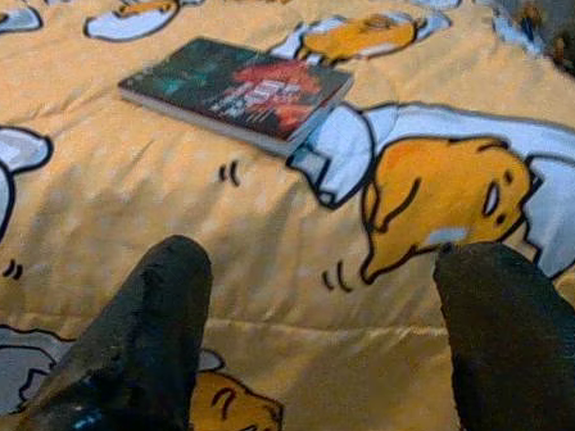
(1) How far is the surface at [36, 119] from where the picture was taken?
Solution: About 19 inches.
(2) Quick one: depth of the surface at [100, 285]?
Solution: Looks like 18 inches.
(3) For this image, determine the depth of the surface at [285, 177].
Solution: Depth: 18 inches.
